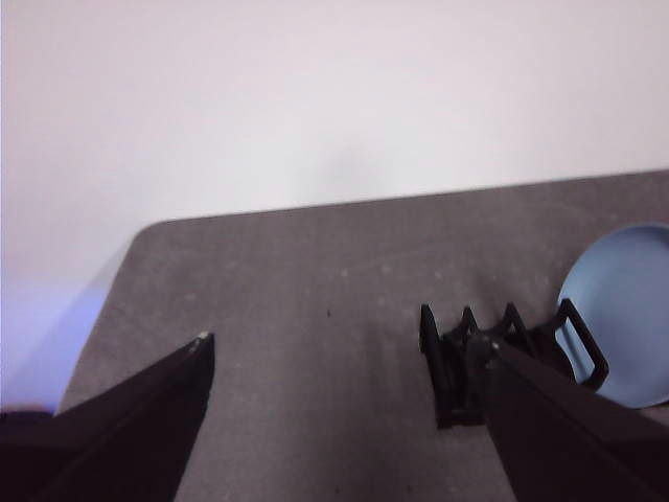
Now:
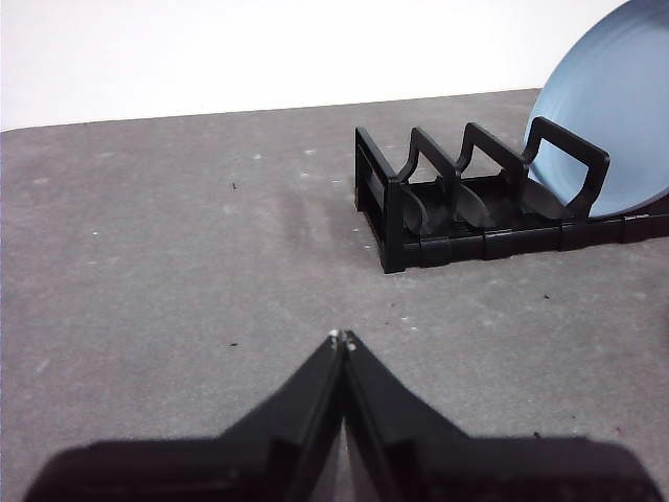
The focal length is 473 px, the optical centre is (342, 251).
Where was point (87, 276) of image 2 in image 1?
[240, 413]
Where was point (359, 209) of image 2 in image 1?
[422, 351]
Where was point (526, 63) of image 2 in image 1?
[585, 157]
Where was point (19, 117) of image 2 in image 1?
[160, 213]
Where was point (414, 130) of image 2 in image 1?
[466, 308]
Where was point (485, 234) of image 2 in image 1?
hidden
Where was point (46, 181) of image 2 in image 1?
[195, 298]
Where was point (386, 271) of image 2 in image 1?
[438, 426]
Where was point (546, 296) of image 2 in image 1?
hidden
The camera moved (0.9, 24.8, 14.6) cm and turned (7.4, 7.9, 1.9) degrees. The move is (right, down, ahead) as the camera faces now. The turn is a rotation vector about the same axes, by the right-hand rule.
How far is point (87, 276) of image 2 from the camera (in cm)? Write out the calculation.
Match in image 1: (240, 413)
Lens distortion: small
Without the rotation = (240, 413) rotated by (-7.4, -7.9, -1.9) degrees = (168, 498)
Shift in y = 498 - 276 = 222 px
Pixels from centre = 498 - 251 = 247 px
Depth = (focal length * move down - pixels from centre * move ahead) / shift = (473 * 24.8 - 247 * 14.6) / 222 = (11730.4 - 3606.2) / 222 = 8124.2 / 222 = 36.6 cm
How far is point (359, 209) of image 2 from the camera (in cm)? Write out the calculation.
Match in image 1: (422, 351)
Lens distortion: small
Without the rotation = (422, 351) rotated by (-7.4, -7.9, -1.9) degrees = (362, 413)
Shift in y = 413 - 209 = 204 px
Pixels from centre = 413 - 251 = 162 px
Depth = (focal length * move down - pixels from centre * move ahead) / shift = (473 * 24.8 - 162 * 14.6) / 204 = (11730.4 - 2365.2) / 204 = 9365.2 / 204 = 45.9 cm
